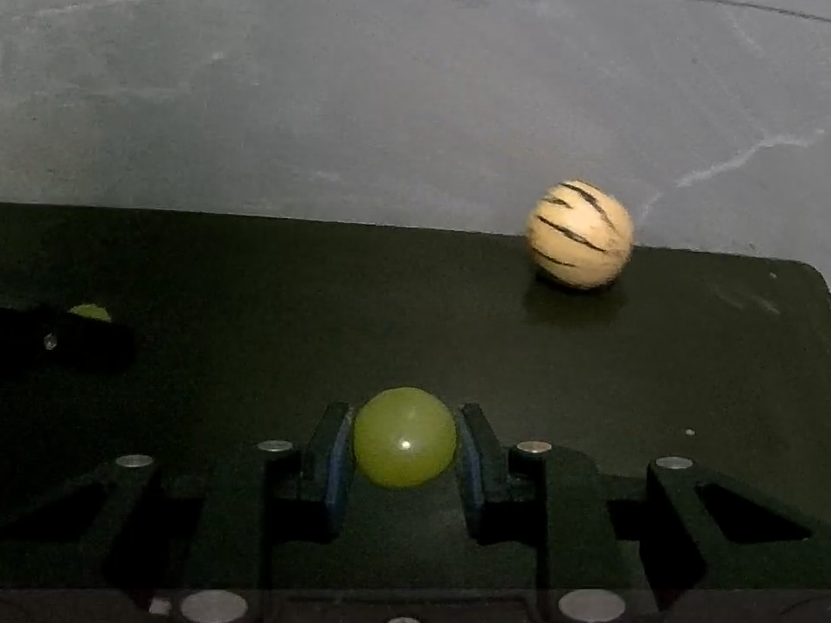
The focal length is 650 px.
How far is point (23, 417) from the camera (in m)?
0.271
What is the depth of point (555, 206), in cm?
29.8
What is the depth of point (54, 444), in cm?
25.9
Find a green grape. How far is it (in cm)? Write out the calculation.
Pixel: (403, 428)
Edges: (405, 388), (405, 487)
Apparent size = 487 - 388 = 99 px
Actual size: about 2.4 cm
Depth = focal length * actual size / apparent size = 650 * 2.4 / 99 = 15.8 cm
